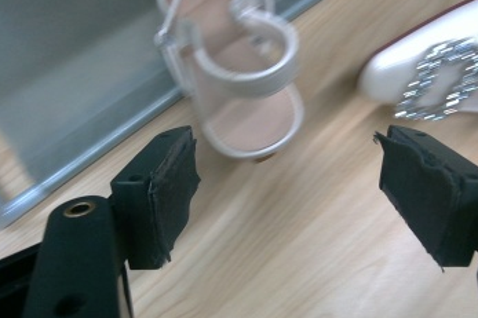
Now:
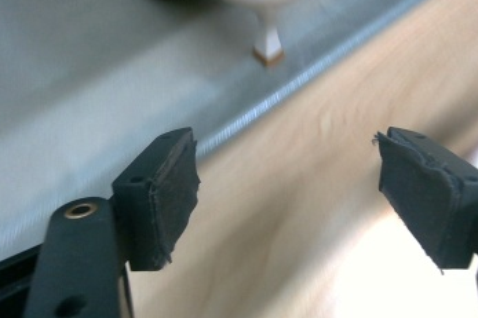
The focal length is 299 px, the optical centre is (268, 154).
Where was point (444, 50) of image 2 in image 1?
[376, 9]
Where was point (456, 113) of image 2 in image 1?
hidden
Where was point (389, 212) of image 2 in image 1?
[330, 124]
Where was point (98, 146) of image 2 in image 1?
[112, 85]
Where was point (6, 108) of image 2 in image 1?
[39, 60]
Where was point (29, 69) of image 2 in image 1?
[54, 32]
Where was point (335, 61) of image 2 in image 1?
[291, 19]
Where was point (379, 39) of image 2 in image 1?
[326, 2]
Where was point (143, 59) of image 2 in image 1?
[143, 22]
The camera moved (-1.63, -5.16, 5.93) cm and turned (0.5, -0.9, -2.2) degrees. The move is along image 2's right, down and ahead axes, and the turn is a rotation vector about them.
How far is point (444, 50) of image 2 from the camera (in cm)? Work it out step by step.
Same point in image 1: (376, 9)
Lens distortion: small
Corrected for the turn = (376, 9) rotated by (-0.5, 0.9, 2.2) degrees = (386, 16)
Disparity in x = 386 − 444 = -58 px
Pixels from centre = 386 − 268 = 118 px
Depth = (focal length × move right − pixels from centre × move ahead) / disparity = (299 × (-1.63) − 118 × 5.93) / (-58) = (-487.37 − 699.74) / (-58) = -1187.11 / (-58) = 20.5 cm
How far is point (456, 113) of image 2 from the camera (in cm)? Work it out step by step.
Same point in image 1: hidden, so can't triangulate
Depth by eye ≈ 18.9 cm
